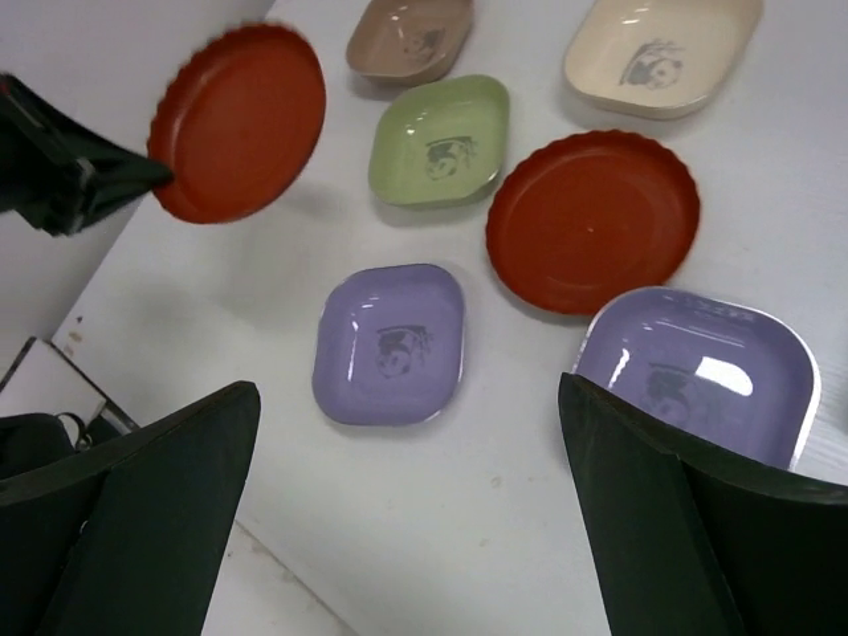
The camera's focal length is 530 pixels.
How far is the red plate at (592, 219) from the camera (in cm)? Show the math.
True size ≈ 17.3 cm
Edges: (492, 262), (691, 176)
Apparent size = sqrt((691 - 492)^2 + (262 - 176)^2) = 217 px
Distance = focal length * true size / apparent size = 530 * 17.3 / 217 = 42.3 cm
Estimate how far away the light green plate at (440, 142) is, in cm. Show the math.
True size ≈ 13.5 cm
Edges: (375, 141), (505, 141)
Apparent size = 505 - 375 = 130 px
Distance = focal length * true size / apparent size = 530 * 13.5 / 130 = 55.0 cm
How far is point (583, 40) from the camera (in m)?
0.485
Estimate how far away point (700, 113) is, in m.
0.443
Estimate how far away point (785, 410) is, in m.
0.342
